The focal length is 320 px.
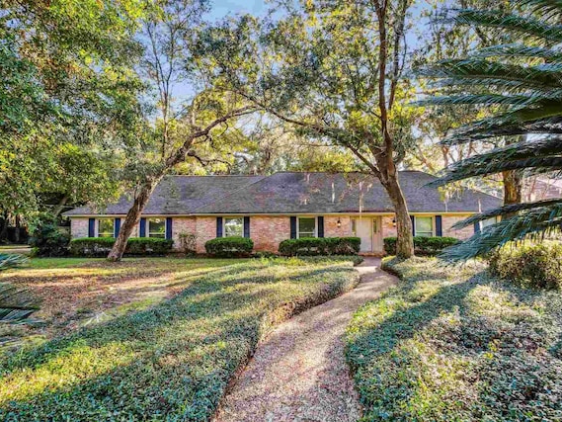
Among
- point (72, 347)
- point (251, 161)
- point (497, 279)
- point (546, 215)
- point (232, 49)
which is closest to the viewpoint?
point (546, 215)

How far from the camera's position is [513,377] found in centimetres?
334

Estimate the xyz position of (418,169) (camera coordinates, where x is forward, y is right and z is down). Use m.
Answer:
(22.63, 9.78, -2.96)

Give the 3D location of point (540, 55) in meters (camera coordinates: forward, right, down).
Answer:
(2.96, 2.45, -1.47)

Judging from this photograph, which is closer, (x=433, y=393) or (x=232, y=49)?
(x=433, y=393)

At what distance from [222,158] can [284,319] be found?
12.4 m

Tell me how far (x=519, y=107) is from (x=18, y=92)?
25.9 feet

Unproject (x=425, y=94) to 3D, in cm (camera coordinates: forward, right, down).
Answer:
(1237, 562, -454)

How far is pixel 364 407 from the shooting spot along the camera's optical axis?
331 centimetres

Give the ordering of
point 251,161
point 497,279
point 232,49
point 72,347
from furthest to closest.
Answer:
point 251,161 → point 232,49 → point 497,279 → point 72,347

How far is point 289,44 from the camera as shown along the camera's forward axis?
35.2 feet

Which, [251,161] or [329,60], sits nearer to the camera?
[329,60]

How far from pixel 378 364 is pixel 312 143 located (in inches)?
419

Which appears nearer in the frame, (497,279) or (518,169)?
(518,169)

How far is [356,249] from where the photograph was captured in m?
17.0

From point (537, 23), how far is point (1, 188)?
956cm

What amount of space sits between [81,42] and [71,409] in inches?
312

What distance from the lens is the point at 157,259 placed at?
16.7m

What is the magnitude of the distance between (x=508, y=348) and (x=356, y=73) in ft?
31.6

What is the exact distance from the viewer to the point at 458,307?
576cm

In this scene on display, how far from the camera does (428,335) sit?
15.1 ft

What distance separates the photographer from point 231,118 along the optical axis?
49.5 feet

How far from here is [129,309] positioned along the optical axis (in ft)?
23.3
